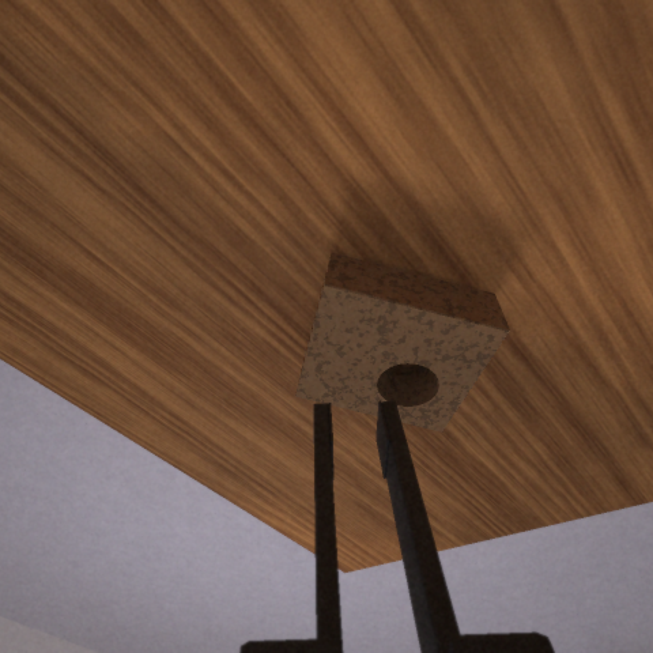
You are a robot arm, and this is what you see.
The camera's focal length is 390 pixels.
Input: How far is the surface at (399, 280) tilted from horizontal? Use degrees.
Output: 90
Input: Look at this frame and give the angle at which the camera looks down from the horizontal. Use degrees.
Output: 52
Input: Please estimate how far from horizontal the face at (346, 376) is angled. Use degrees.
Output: 0
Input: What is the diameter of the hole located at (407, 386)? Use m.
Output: 0.024
